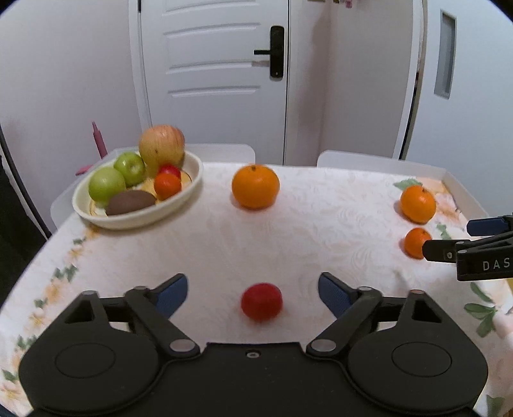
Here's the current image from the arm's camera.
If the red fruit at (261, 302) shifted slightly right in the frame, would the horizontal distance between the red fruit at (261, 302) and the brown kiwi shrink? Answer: No
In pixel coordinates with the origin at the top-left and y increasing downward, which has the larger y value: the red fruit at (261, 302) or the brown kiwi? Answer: The red fruit
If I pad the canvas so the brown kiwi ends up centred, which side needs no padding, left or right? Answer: Right
